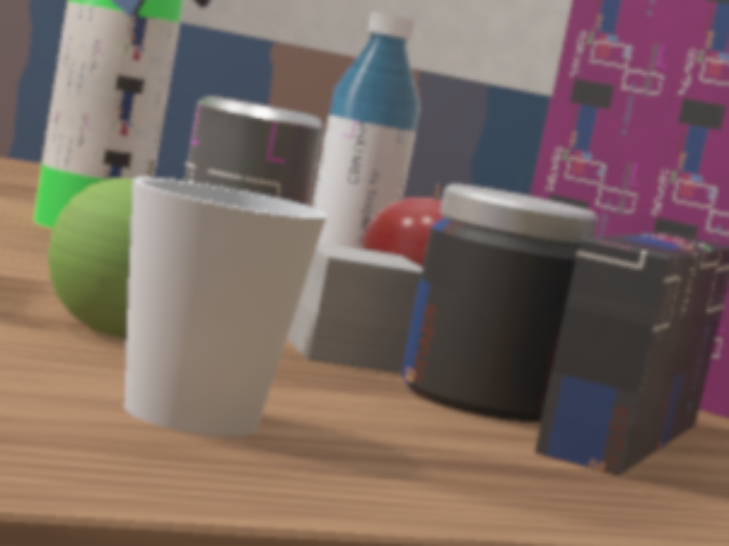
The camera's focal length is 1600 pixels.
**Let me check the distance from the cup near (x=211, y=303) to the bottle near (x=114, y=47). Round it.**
Approx. 53 centimeters.

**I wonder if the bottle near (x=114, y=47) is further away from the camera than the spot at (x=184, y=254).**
Yes.

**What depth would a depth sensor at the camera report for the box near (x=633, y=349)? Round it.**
Approx. 64 centimeters.

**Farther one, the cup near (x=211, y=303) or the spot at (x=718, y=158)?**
The spot at (x=718, y=158).

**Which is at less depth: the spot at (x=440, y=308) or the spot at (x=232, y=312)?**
The spot at (x=232, y=312).

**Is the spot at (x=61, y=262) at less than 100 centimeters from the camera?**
Yes.

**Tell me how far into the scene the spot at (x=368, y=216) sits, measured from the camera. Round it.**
Approx. 108 centimeters.

